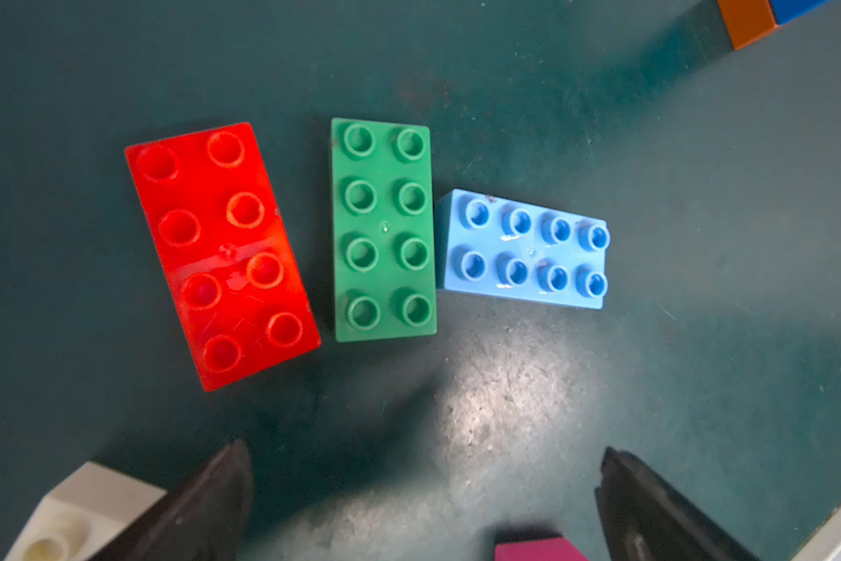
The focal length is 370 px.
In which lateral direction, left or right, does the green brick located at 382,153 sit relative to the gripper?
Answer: Left
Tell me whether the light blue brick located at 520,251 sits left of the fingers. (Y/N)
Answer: N
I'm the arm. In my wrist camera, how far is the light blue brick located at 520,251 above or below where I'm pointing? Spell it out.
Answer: Four centimetres up
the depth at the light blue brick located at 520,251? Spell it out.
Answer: Thirteen centimetres
